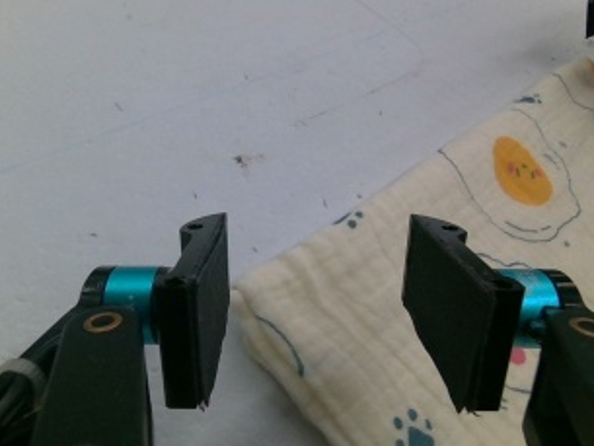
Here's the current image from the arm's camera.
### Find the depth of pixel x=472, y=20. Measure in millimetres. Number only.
322

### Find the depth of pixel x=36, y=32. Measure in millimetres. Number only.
194

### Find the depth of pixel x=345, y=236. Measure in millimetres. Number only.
167

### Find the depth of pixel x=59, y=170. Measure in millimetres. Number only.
151

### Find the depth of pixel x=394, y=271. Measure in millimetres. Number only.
163

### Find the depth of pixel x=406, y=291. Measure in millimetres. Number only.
107

